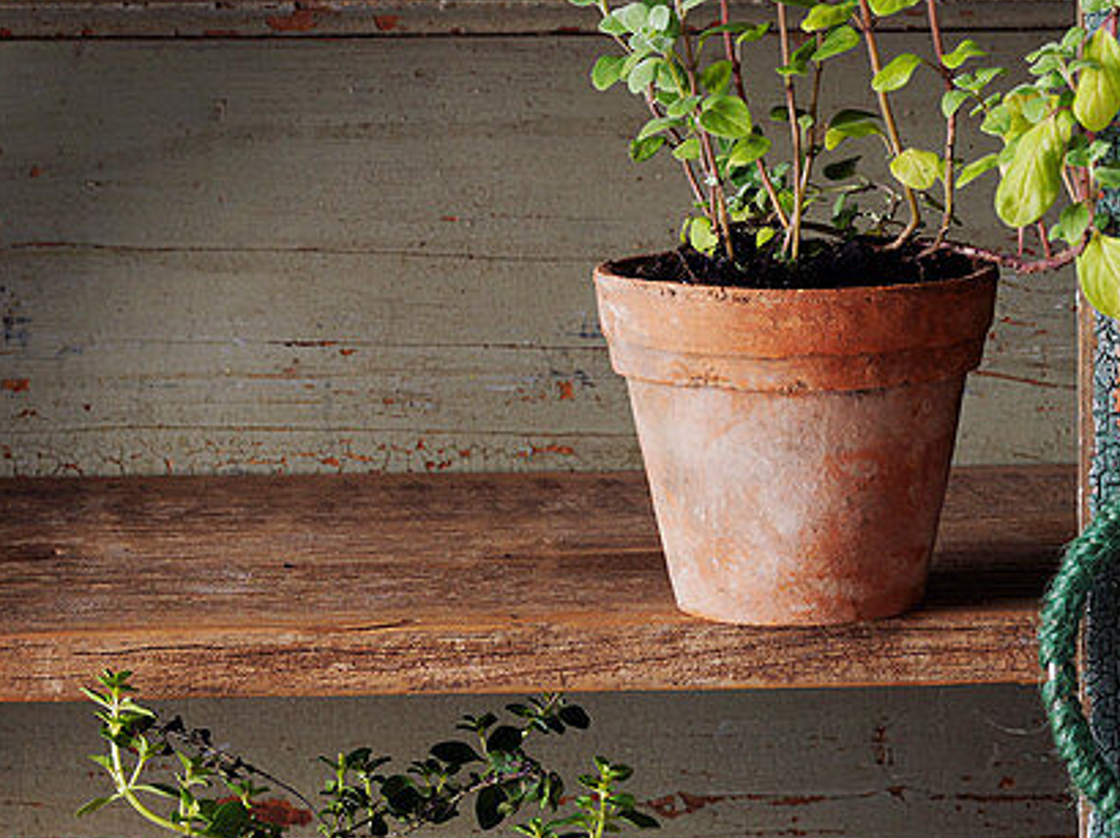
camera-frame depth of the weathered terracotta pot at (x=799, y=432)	98.7cm.
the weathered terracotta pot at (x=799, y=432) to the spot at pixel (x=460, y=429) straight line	25.6cm.
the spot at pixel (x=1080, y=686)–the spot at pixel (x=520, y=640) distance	14.8cm.
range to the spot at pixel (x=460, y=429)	121.1cm.
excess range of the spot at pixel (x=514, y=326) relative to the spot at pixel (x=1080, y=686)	22.2cm.
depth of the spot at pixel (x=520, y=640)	99.6cm.
